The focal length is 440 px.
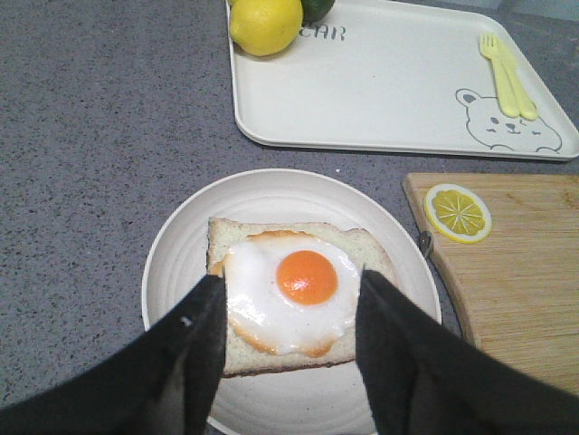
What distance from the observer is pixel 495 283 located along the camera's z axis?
0.349m

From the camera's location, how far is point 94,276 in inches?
11.74

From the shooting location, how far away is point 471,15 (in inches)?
24.22

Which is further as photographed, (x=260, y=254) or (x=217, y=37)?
(x=217, y=37)

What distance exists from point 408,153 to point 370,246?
144 millimetres

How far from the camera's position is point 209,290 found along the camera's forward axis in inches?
4.10

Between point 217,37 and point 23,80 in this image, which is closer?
point 23,80

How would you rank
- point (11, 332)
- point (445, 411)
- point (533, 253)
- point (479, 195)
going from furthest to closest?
point (479, 195), point (533, 253), point (11, 332), point (445, 411)

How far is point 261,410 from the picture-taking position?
0.269 meters

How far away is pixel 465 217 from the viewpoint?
380mm

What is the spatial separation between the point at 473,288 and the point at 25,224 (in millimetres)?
329

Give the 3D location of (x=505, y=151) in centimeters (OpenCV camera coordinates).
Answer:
(22.0, -4.7, 45.7)

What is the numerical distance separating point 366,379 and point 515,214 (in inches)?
13.65

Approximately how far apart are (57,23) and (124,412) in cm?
48.7

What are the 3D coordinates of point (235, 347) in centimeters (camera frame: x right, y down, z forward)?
(-3.3, 9.1, 27.1)

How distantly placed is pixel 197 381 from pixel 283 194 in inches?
10.72

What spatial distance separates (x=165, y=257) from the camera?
299mm

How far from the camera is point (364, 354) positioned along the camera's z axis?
110 mm

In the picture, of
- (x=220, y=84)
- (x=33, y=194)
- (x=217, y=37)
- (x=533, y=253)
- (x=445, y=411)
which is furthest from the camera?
(x=217, y=37)

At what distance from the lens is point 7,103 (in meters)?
0.373

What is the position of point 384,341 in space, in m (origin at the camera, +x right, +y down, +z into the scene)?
(0.020, 0.031, 0.096)

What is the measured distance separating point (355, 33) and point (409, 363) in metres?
0.525

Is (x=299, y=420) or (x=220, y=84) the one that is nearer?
(x=299, y=420)
